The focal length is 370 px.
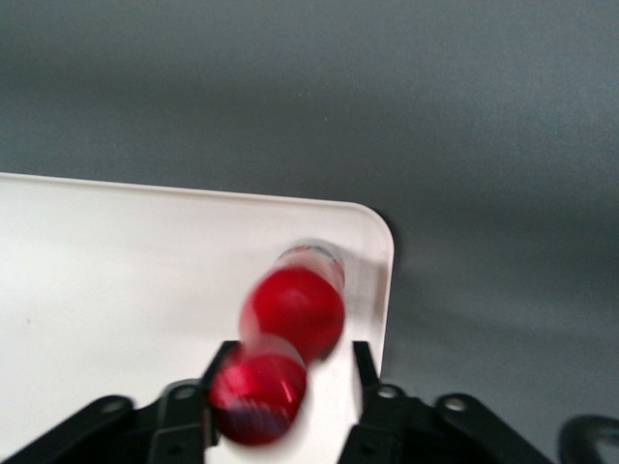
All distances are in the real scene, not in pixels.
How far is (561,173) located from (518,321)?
111 mm

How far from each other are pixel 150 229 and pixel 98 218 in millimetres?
47

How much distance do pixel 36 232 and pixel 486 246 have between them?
36.5 centimetres

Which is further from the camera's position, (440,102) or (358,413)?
(440,102)

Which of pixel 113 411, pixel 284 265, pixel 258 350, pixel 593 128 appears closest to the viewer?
pixel 113 411

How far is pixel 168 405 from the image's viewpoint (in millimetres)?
101

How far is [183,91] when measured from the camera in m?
0.289

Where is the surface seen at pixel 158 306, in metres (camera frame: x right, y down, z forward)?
(-0.128, 0.061, 0.306)

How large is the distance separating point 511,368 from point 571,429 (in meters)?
0.062

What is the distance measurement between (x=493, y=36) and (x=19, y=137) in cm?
38.0

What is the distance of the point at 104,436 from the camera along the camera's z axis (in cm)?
9.3

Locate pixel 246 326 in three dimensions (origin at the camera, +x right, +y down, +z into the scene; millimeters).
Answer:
(-29, 41, 162)

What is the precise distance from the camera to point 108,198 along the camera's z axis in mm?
304

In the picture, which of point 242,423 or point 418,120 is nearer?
point 242,423

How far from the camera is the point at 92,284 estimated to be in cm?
31.2

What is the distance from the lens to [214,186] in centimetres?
29.2

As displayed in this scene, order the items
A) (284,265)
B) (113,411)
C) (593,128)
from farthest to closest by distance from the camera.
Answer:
(593,128)
(284,265)
(113,411)

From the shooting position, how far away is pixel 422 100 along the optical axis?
0.268 meters

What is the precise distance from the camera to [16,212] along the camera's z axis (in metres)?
0.315

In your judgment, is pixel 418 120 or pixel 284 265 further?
pixel 418 120

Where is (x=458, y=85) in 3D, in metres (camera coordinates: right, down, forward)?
(0.104, -0.105, 0.264)

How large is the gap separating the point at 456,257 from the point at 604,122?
13.6cm

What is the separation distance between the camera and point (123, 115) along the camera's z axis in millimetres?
296
